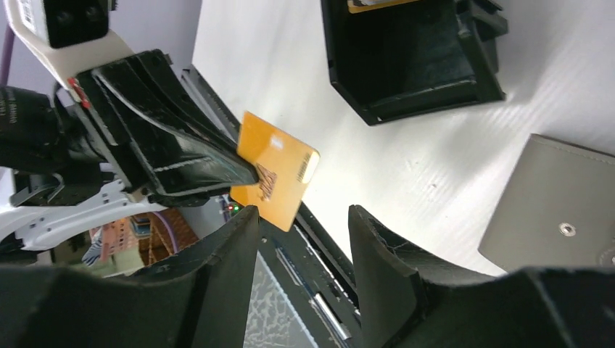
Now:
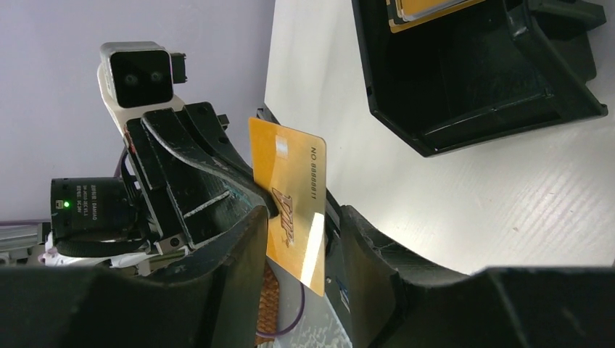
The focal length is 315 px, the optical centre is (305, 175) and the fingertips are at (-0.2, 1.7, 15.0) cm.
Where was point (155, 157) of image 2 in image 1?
[116, 115]
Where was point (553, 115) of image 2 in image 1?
[473, 98]
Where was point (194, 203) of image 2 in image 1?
[164, 159]
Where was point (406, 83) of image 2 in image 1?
[359, 59]
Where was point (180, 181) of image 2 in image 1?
[146, 139]
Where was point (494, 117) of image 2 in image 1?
[430, 95]
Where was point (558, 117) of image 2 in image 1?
[476, 100]
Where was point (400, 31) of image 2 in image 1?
[358, 12]
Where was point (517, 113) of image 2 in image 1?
[448, 94]
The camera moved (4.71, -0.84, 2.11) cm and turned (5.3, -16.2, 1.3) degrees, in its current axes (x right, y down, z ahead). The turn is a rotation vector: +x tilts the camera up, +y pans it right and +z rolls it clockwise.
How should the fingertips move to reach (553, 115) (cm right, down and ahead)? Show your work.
In image 1: (473, 98)
Lens distortion: small
Corrected for the turn = (473, 98) rotated by (-5.3, 16.2, -1.3) degrees = (604, 109)
Disparity in x = 604 - 553 = 51 px
Pixels from centre = 604 - 305 = 299 px
Depth = (focal length * move right - pixels from centre * move ahead) / disparity = (315 * 4.71 - 299 * 2.11) / 51 = (1483.65 - 630.89) / 51 = 852.76 / 51 = 16.7 cm
Right of the camera = (x - centre x) * depth / focal length = (553 - 305) * 16.7 / 315 = 13.1 cm
Down from the camera = (y - centre y) * depth / focal length = (115 - 175) * 16.7 / 315 = -3.2 cm
Offset = (right, down, depth) - fingertips = (13.1, -3.2, 16.7) - (-0.2, 1.7, 15.0) = (13.3, -4.9, 1.7) cm
Would the fingertips close on that exact spot? no
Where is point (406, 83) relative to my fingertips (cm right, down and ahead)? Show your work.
In image 1: (359, 59)
Lens distortion: small
Corrected for the turn = (359, 59) rotated by (-5.3, 16.2, -1.3) degrees = (452, 80)
Disparity in x = 452 - 406 = 46 px
Pixels from centre = 452 - 305 = 147 px
Depth = (focal length * move right - pixels from centre * move ahead) / disparity = (315 * 4.71 - 147 * 2.11) / 46 = (1483.65 - 310.17) / 46 = 1173.48 / 46 = 25.5 cm
Right of the camera = (x - centre x) * depth / focal length = (406 - 305) * 25.5 / 315 = 8.2 cm
Down from the camera = (y - centre y) * depth / focal length = (83 - 175) * 25.5 / 315 = -7.4 cm
Offset = (right, down, depth) - fingertips = (8.2, -7.4, 25.5) - (-0.2, 1.7, 15.0) = (8.4, -9.1, 10.5) cm
Would the fingertips close on that exact spot? no
